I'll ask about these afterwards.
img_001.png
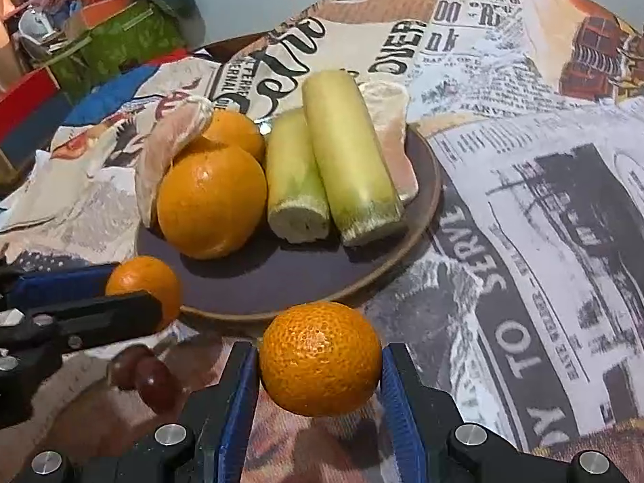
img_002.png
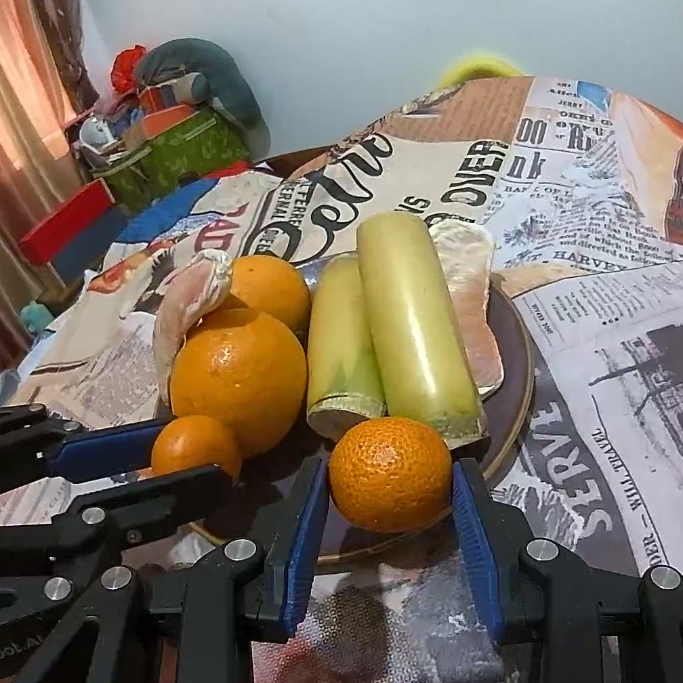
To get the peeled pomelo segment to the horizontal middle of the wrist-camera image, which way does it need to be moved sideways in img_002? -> left
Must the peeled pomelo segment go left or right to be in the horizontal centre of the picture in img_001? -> right
